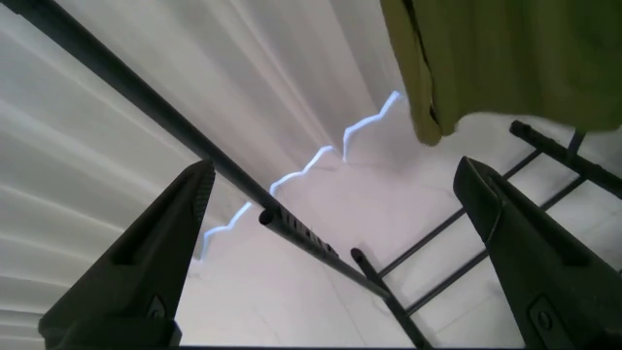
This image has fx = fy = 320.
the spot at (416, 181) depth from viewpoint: 1.165 m.
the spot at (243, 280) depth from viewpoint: 1.270 m.
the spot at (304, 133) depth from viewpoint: 1.290 m.
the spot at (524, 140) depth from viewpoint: 1.062 m.
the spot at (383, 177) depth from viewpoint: 1.230 m.
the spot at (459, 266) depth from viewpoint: 0.972 m.
